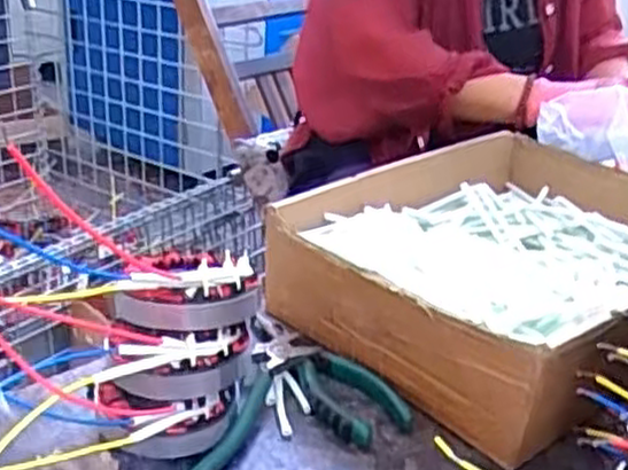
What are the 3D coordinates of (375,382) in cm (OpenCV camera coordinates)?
(4.1, 9.9, 57.5)

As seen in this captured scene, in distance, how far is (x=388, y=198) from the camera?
0.71m

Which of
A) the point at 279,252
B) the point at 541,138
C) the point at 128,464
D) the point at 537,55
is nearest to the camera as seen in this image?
the point at 128,464

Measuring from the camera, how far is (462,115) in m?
0.95

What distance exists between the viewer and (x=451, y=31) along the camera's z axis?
1.00m

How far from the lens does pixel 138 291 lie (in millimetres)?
479

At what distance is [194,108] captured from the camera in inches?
58.14

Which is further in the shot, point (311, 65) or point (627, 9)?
point (627, 9)

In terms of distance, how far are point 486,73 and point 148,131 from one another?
832 mm

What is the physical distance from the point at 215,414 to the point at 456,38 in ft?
2.10

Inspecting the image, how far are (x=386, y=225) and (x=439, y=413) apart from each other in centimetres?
16.9

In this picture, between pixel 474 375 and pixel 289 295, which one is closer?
pixel 474 375

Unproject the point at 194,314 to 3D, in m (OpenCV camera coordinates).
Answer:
(-0.067, 0.045, 0.480)

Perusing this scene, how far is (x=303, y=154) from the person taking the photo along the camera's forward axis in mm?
1170

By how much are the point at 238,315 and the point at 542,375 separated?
17.7 centimetres

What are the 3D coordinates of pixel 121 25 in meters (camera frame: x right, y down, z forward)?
(-0.347, -0.377, 1.536)

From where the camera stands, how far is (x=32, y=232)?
1742 millimetres

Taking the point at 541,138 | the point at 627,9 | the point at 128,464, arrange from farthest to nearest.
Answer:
the point at 627,9
the point at 541,138
the point at 128,464

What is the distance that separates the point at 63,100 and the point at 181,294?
1.40 meters

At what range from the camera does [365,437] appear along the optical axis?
0.53 m

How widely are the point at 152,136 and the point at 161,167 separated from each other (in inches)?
2.40

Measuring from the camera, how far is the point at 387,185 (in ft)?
2.32
